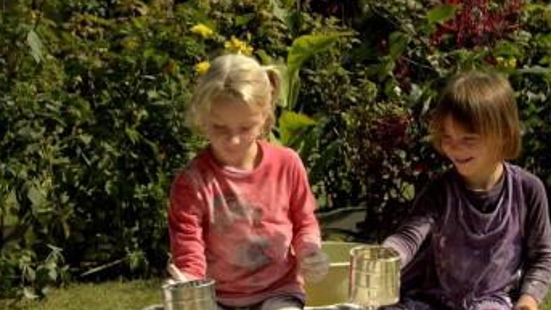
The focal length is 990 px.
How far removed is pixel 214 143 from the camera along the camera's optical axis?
9.86 feet

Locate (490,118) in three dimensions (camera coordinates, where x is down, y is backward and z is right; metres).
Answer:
(-0.11, -2.90, 0.63)

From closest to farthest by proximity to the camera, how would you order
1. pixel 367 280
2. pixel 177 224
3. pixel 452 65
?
pixel 367 280, pixel 177 224, pixel 452 65

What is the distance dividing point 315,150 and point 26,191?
1.35 metres

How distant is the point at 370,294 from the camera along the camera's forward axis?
245 centimetres

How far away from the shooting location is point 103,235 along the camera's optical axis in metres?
4.45

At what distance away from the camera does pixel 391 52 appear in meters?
4.16

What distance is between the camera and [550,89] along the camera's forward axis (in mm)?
4433

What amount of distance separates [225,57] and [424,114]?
1472mm

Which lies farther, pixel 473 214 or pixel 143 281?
pixel 143 281

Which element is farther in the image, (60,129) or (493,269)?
(60,129)

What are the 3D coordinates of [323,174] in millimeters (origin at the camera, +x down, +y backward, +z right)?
(91, -4670, 228)

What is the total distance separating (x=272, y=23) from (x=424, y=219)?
6.05 ft

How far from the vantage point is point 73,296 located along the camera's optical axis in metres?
4.19

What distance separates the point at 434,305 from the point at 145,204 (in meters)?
1.70

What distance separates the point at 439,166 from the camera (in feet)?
14.4

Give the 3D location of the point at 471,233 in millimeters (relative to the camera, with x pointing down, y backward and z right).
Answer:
(246, -3075, 612)

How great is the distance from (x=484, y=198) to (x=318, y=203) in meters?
2.41

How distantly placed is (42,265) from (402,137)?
166 centimetres

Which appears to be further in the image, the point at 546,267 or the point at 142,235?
the point at 142,235

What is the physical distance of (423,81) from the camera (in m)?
4.42

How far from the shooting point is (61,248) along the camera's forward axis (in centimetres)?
437

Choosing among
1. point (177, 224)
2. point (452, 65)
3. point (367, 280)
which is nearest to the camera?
point (367, 280)
